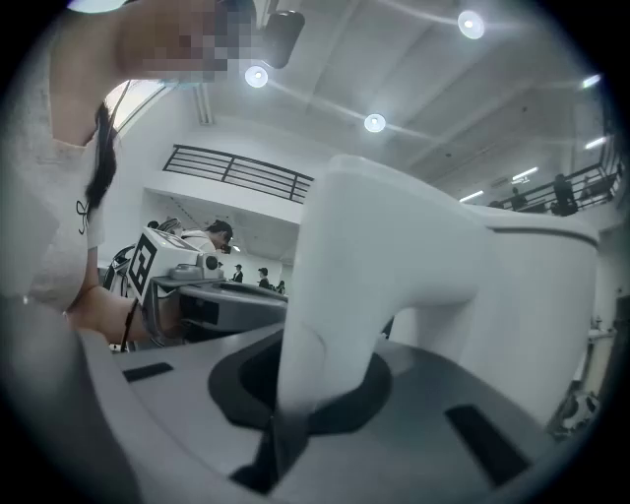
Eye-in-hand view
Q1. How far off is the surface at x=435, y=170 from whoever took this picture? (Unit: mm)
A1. About 3627 mm.

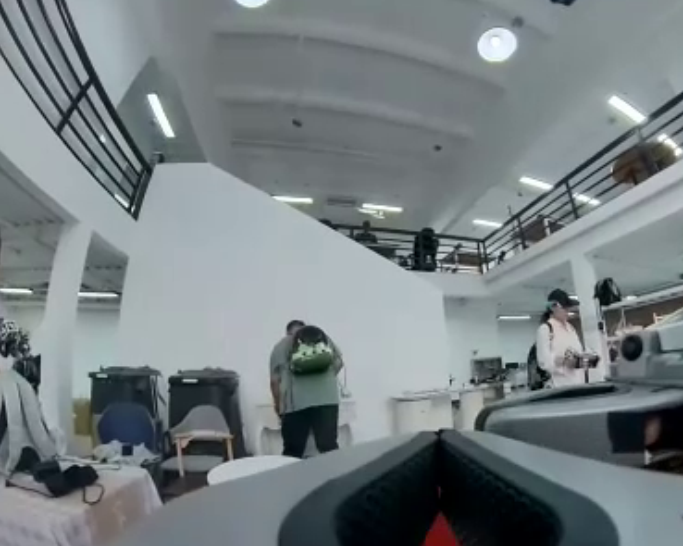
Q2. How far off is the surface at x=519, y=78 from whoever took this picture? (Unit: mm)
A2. About 3192 mm.

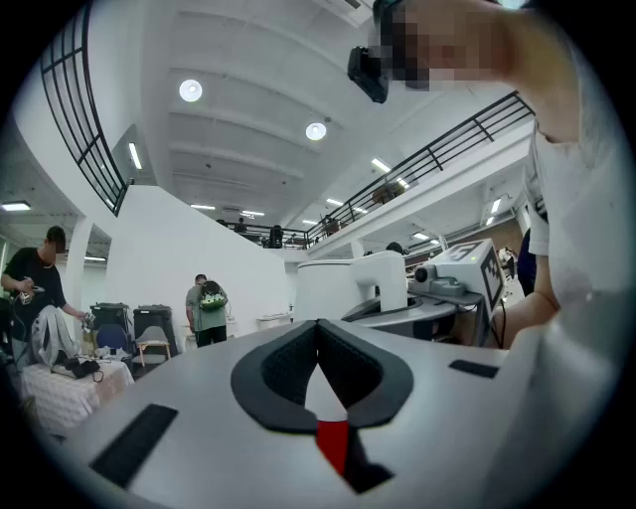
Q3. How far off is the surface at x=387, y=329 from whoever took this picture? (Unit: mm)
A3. About 96 mm.

